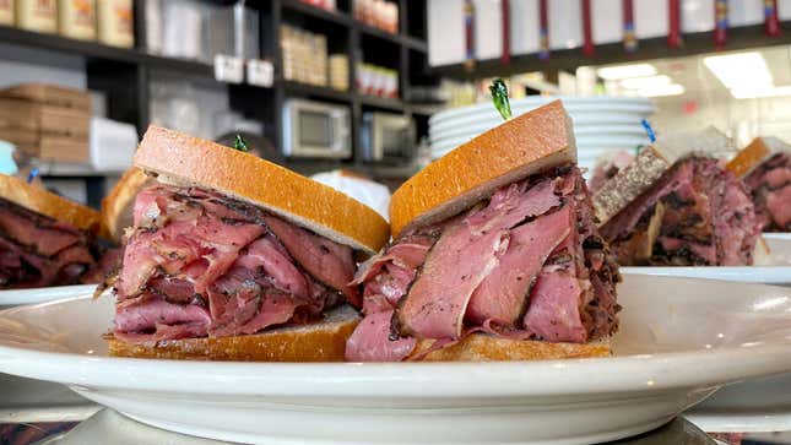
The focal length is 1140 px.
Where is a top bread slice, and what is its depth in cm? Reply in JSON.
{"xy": [261, 186], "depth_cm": 55.5}
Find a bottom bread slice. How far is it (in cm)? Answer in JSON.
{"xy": [255, 345], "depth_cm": 55.5}
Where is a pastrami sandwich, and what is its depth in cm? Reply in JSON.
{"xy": [237, 259], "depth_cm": 56.8}
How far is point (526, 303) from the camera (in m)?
0.509
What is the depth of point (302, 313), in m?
0.585
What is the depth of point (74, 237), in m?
0.822
